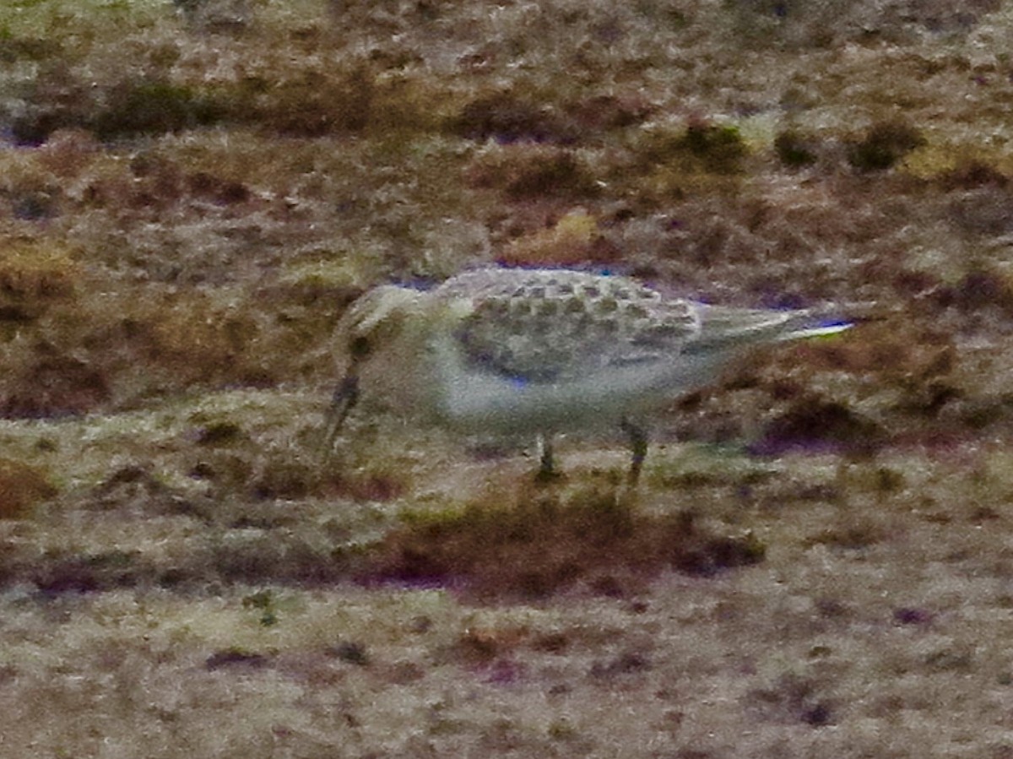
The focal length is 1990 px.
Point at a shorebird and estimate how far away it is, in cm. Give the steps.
Location: (543, 353)
Opposite edges: (344, 360), (847, 324)
Apparent size = sqrt((847 - 344)**2 + (360 - 324)**2) = 504 px
Real size ~ 14.8 cm
Depth = focal length * real size / apparent size = 1990 * 14.8 / 504 = 58.4 cm
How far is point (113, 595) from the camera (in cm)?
60.5
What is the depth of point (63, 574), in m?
0.60
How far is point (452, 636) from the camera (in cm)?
60.4
